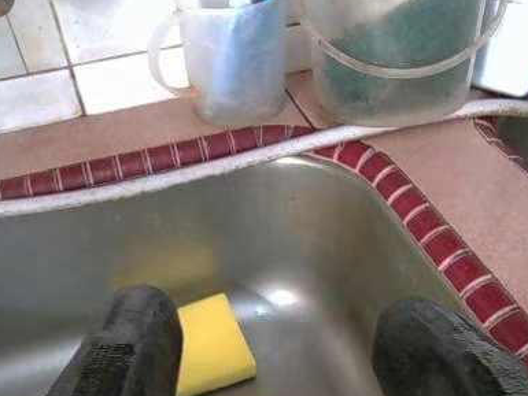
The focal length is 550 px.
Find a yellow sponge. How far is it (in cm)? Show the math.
Location: (217, 361)
Edge pixels: (190, 304), (217, 388)
Apparent size = sqrt((217 - 190)**2 + (388 - 304)**2) = 88 px
Actual size ~ 6.9 cm
Depth = focal length * actual size / apparent size = 550 * 6.9 / 88 = 43.1 cm
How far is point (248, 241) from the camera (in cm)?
40.8
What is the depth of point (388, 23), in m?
0.306
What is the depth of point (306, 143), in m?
0.353
